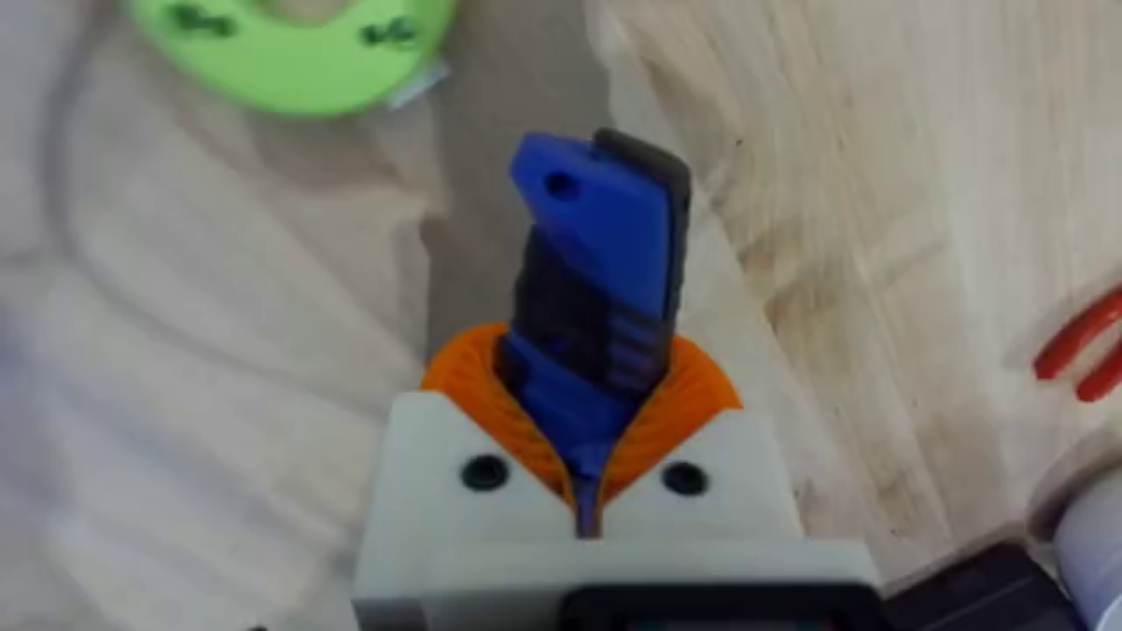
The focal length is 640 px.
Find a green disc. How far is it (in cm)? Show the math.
Location: (293, 69)
Edges: (169, 57), (430, 57)
Size in pixels = 430 − 169 = 261 px
Real size ≈ 7.1 cm
Depth = focal length × real size / size in pixels = 640 × 7.1 / 261 = 17.4 cm
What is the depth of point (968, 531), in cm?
46.6
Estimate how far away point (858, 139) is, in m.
0.263
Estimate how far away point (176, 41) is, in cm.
17.5
